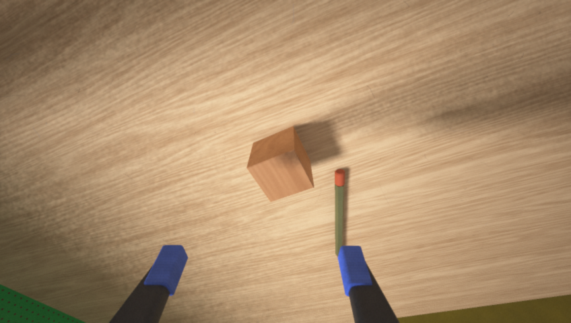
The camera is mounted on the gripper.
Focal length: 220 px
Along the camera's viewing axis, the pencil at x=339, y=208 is 208 millimeters out.
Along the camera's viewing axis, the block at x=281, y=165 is 146 millimeters out.
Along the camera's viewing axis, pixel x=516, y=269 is 281 millimeters out.
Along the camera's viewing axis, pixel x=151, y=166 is 192 millimeters out.
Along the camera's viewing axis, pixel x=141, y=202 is 218 millimeters out.
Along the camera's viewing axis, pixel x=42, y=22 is 131 millimeters out.
